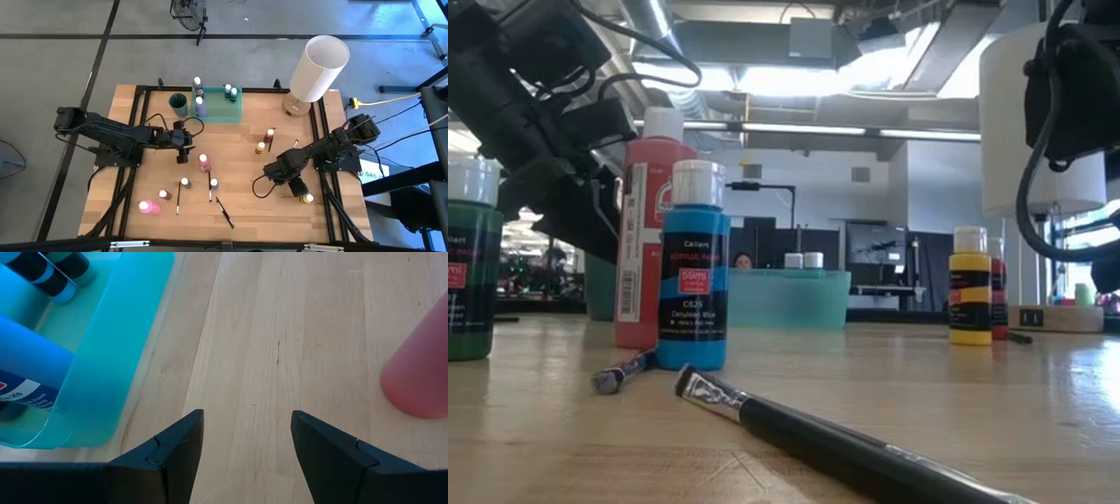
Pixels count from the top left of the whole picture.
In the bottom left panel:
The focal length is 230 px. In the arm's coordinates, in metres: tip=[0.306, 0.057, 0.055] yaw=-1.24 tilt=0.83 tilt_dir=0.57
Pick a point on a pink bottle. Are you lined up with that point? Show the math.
Pink bottle: pixel (420, 371)
Spot straight below the gripper: (262, 443)
Error right in the image: about 0.090 m
Error up in the image: about 0.026 m
Image right, in the arm's axes = (cos(yaw), sin(yaw)) = (cos(-1.24), sin(-1.24)) = (0.325, -0.946)
Image up, in the arm's axes = (-sin(yaw), cos(yaw)) = (0.946, 0.325)
Move = error right * image right + error up * image up = 0.090 * (0.325, -0.946) + 0.026 * (0.946, 0.325) = (0.054, -0.077) m
Goal = tip + move = (0.306, 0.057) + (0.054, -0.077) = (0.360, -0.020) m
Length of the move = sqrt(0.054^2 + (-0.077)^2) = 0.094 m
Lined up (within 0.02 m)? 0.094 >= 0.02, so no
